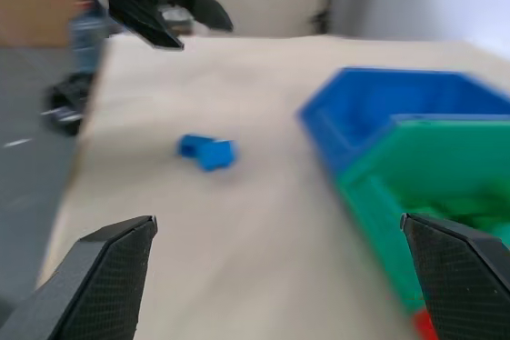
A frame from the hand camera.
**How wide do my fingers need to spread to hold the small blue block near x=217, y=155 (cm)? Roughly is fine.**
3 centimeters

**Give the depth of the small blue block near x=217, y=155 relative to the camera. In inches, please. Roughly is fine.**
12 inches

